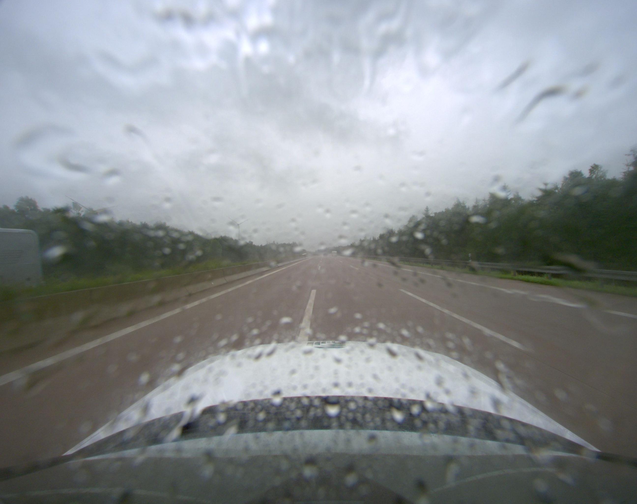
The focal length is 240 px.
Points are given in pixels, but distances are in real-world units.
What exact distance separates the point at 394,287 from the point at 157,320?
820cm

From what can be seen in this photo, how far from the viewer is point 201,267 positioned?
1032 cm

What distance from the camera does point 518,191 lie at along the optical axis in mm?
38865

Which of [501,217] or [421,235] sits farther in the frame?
[421,235]

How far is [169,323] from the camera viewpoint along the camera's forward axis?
5241 mm

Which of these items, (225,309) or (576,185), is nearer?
(225,309)

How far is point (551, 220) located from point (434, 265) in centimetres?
1621

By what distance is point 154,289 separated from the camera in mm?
7287

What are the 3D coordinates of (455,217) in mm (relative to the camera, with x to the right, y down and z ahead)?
(27384, -6700, 49249)

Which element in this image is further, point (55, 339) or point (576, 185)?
point (576, 185)

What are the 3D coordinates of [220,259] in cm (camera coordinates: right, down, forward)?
(-620, 55, 1445)

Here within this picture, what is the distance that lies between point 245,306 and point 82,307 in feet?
11.3

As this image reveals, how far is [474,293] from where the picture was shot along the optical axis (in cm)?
818

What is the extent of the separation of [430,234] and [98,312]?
2304 inches

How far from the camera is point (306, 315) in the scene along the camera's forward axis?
5911 millimetres

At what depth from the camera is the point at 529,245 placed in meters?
29.0

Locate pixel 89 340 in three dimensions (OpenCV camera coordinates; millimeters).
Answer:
(-4251, 1611, 4344)

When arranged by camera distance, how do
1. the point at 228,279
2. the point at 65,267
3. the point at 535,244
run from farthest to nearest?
1. the point at 535,244
2. the point at 228,279
3. the point at 65,267

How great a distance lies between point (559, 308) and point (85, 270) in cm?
1648

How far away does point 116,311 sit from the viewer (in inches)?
227

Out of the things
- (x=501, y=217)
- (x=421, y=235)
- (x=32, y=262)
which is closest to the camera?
(x=32, y=262)

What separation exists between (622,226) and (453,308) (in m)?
25.8

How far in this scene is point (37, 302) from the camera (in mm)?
4340
